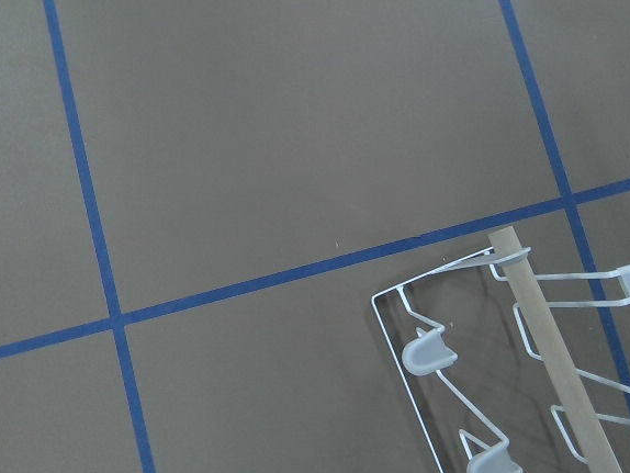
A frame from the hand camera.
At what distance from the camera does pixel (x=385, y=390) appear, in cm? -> I'd estimate 42.7 centimetres.
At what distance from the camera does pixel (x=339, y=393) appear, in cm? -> I'd estimate 42.9 centimetres.
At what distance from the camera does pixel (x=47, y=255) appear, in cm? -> I'd estimate 45.4 centimetres.
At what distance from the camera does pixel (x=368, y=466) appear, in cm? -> I'd estimate 42.1 centimetres.
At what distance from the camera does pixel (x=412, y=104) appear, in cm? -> I'd estimate 45.1 centimetres.
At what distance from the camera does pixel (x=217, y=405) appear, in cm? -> I'd estimate 43.3 centimetres.
